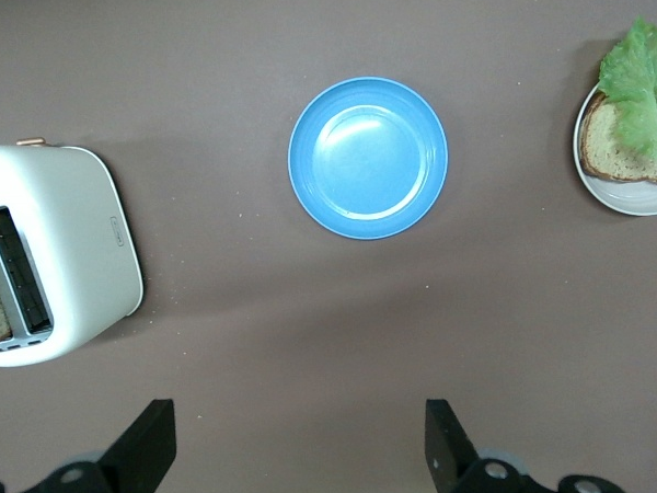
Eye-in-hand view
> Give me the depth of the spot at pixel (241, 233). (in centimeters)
56.9 cm
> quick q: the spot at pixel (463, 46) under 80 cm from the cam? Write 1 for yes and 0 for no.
1
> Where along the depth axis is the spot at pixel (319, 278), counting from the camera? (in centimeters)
58.0 cm
